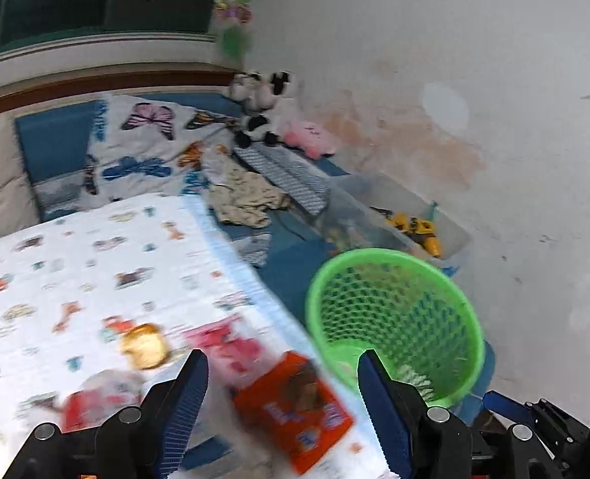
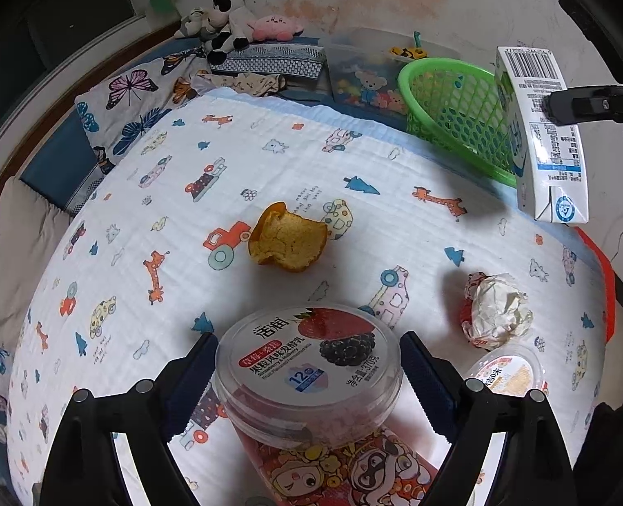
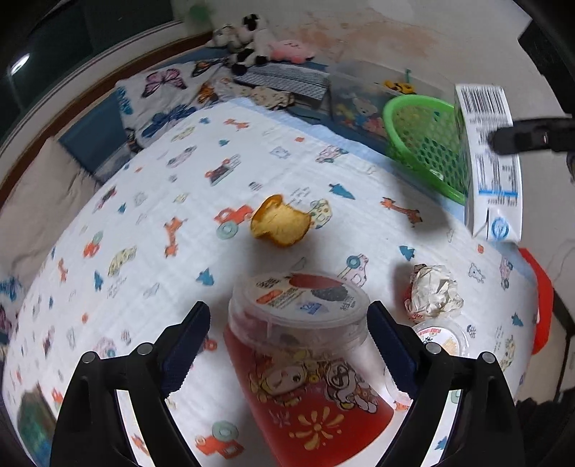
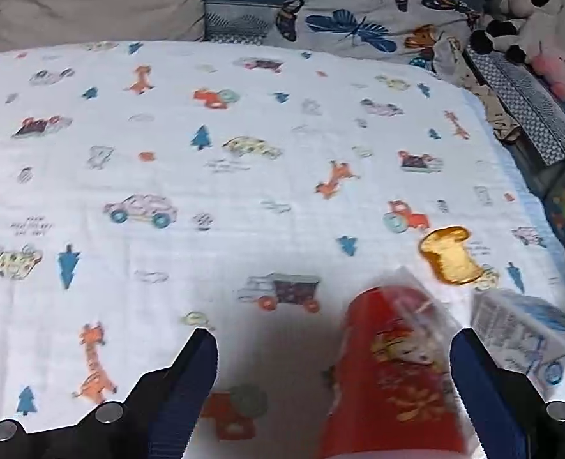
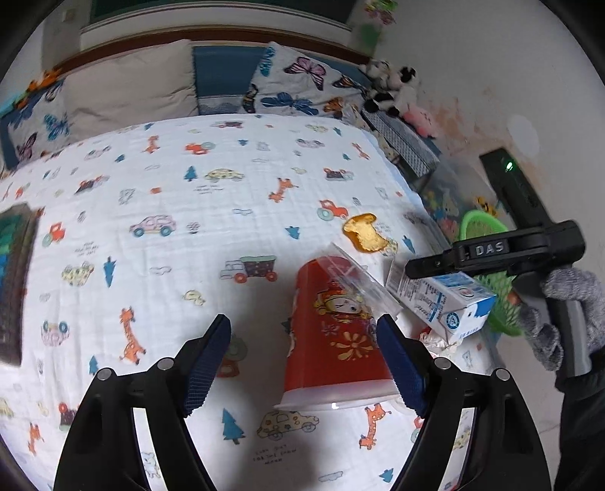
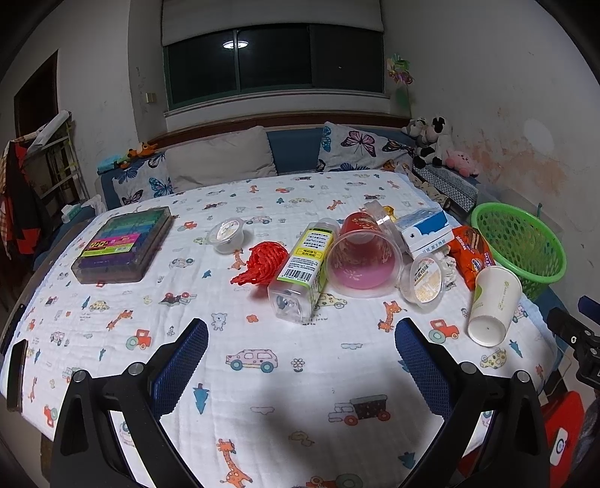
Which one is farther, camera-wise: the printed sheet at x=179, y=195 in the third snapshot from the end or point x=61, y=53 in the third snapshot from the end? Point x=61, y=53 in the third snapshot from the end
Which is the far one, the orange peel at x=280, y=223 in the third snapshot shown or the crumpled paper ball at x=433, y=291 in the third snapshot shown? The orange peel
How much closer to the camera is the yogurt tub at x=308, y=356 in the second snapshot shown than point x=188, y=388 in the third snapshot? 4.3 cm
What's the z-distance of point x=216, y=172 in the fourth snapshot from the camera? 31.4 cm
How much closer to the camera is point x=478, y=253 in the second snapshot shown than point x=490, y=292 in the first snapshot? 70.1 cm
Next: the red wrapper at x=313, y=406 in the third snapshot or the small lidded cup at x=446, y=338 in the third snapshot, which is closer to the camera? The red wrapper
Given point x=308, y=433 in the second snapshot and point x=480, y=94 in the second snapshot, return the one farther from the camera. Point x=480, y=94 in the second snapshot
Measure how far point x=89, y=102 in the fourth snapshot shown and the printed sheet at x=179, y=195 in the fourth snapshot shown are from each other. 15.2 cm
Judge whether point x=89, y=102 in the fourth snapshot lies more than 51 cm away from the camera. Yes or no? No
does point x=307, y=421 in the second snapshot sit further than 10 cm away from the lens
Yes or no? No
